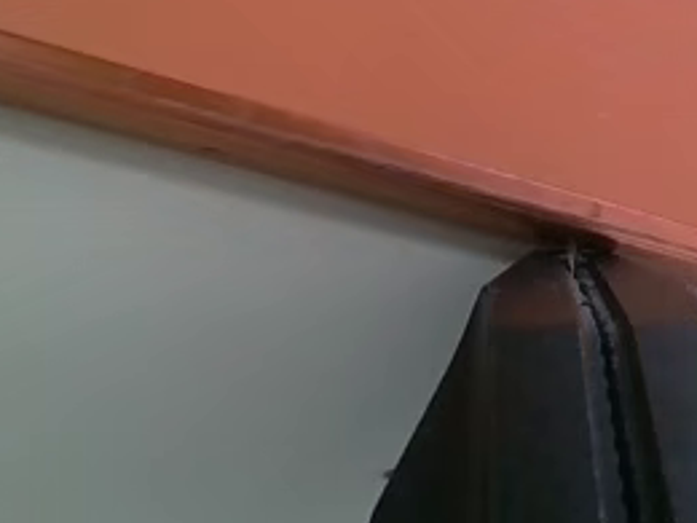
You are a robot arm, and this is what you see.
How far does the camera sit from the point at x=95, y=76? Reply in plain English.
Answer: Approximately 3.4 inches.
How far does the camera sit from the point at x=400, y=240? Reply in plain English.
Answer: Approximately 3.9 inches.
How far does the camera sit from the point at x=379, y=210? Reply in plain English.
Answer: Approximately 3.9 inches.
